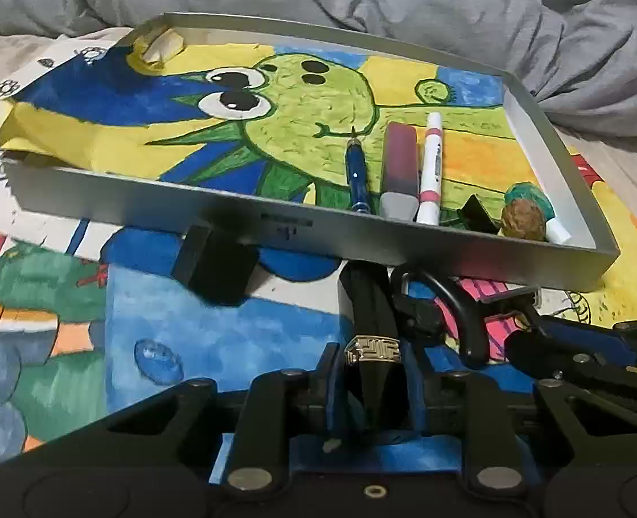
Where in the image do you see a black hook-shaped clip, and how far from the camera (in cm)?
(456,305), 18.9 cm

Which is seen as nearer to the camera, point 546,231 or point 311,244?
point 311,244

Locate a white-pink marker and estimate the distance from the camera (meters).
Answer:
(431,168), 0.253 meters

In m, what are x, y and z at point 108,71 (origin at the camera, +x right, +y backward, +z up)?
(-0.164, -0.272, 0.138)

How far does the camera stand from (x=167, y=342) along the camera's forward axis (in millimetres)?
171

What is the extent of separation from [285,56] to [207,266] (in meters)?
0.262

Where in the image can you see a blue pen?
[357, 174]

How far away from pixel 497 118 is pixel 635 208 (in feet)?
0.502

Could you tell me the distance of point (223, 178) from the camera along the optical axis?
0.242m

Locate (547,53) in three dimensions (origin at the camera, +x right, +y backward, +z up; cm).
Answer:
(23.1, -35.6, 21.4)

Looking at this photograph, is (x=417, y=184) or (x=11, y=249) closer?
(x=11, y=249)

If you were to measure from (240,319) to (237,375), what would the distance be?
2.7 cm

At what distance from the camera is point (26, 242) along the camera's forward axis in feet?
0.632

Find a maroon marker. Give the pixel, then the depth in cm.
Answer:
(399,168), 24.6 cm

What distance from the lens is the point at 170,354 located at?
0.167 m

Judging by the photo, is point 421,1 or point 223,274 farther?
point 421,1

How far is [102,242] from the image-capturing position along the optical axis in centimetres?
20.2

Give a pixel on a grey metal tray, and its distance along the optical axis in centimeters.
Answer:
(314, 231), 19.7 centimeters

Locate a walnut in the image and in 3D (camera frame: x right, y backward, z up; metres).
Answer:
(525, 221), at (0.116, -0.221, 0.021)

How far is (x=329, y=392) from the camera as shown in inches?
4.00

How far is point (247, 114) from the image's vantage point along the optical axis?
0.961ft

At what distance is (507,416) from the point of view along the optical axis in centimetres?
7.5

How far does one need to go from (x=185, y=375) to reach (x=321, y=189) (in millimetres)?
134
